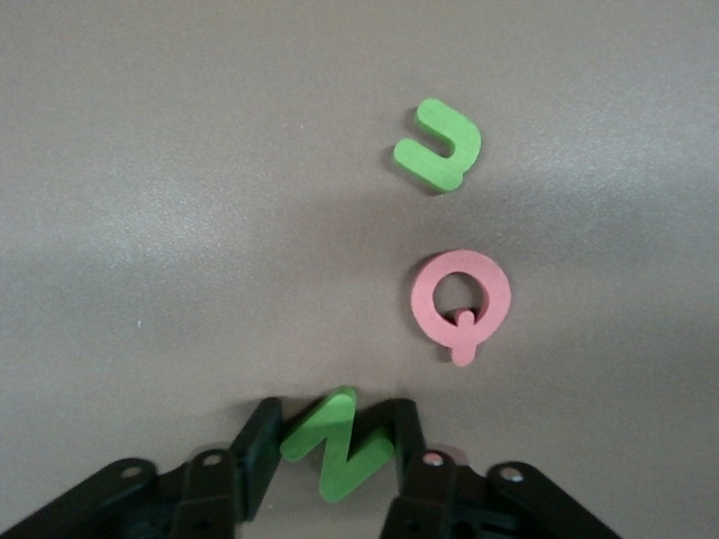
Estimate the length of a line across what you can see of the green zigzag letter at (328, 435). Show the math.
True span ~ 3.1 cm
Opposite edges: (308, 411), (364, 480)
Span in pixels = sqrt((364 - 308)**2 + (480 - 411)**2) = 89 px
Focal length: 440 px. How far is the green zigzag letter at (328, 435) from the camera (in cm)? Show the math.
Distance = focal length * true span / span in pixels = 440 * 3.1 / 89 = 15.3 cm
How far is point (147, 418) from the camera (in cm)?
15.7
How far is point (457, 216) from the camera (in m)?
0.149
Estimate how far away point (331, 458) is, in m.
0.150
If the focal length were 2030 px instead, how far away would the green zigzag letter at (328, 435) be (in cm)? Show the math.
Distance = focal length * true span / span in pixels = 2030 * 3.1 / 89 = 70.7 cm
